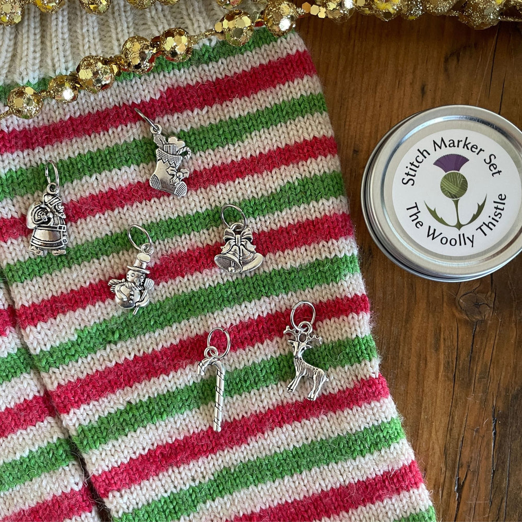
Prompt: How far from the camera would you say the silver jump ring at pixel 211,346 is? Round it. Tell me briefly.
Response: I'd say 30 centimetres.

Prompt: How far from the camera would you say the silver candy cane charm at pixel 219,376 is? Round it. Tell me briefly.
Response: I'd say 29 centimetres.

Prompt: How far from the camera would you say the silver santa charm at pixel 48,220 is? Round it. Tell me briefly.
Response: I'd say 29 centimetres.

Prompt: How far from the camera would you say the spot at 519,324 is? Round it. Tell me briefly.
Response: I'd say 31 centimetres.

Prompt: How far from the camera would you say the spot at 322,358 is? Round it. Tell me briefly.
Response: I'd say 30 centimetres.

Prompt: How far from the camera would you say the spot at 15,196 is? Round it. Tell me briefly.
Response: I'd say 30 centimetres.

